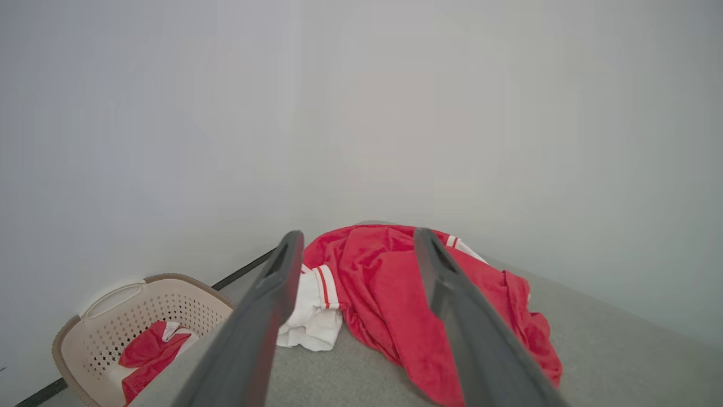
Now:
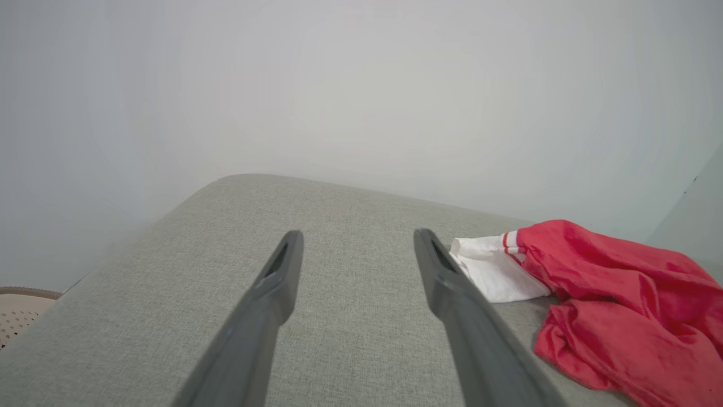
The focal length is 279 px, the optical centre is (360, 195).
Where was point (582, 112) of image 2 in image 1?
out of view
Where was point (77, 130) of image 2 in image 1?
[257, 156]
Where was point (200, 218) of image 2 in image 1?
hidden
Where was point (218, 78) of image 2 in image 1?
[376, 128]
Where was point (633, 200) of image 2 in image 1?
out of view
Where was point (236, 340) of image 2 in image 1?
on the gripper
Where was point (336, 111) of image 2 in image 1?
[486, 172]
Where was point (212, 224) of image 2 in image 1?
hidden
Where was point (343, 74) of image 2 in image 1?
[501, 137]
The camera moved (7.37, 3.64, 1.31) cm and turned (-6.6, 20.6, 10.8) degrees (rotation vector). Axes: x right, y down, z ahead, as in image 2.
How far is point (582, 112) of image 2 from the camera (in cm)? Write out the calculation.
Match in image 1: out of view, so can't triangulate
Depth by eye ≈ 56.2 cm
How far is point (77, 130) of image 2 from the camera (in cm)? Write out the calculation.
Match in image 1: (257, 156)
Lens distortion: too large to triangulate
Depth by eye ≈ 56.2 cm
